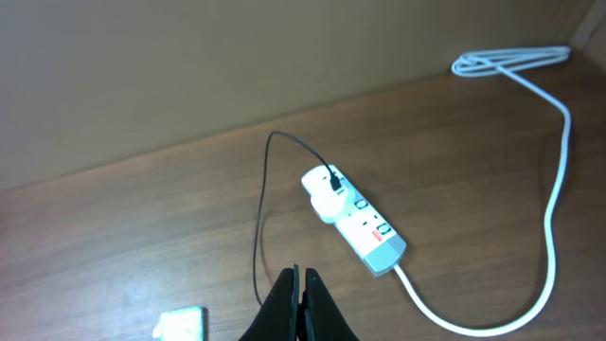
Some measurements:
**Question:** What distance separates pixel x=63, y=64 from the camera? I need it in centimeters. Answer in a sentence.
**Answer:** In camera coordinates, pixel x=63, y=64 has a depth of 50.3 cm.

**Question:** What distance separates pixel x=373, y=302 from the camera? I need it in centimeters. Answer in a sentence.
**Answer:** In camera coordinates, pixel x=373, y=302 has a depth of 43.3 cm.

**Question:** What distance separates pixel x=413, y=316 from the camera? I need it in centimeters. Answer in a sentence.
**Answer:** In camera coordinates, pixel x=413, y=316 has a depth of 41.3 cm.

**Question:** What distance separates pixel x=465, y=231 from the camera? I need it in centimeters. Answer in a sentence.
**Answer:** In camera coordinates, pixel x=465, y=231 has a depth of 46.1 cm.

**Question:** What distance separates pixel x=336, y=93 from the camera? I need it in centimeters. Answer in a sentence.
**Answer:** In camera coordinates, pixel x=336, y=93 has a depth of 65.6 cm.

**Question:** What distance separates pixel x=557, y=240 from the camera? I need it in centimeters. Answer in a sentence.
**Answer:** In camera coordinates, pixel x=557, y=240 has a depth of 42.9 cm.

